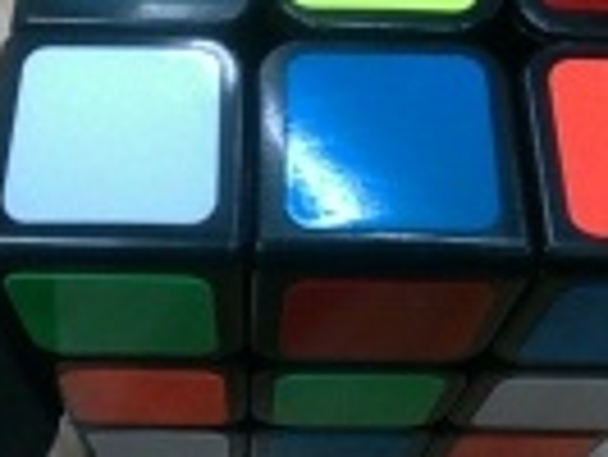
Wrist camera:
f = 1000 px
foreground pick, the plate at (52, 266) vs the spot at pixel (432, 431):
Not in view.
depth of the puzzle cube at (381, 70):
0.064 m.
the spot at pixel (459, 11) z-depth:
0.066 m.
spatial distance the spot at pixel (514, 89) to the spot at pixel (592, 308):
0.015 m.
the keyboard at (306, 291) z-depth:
Not found.
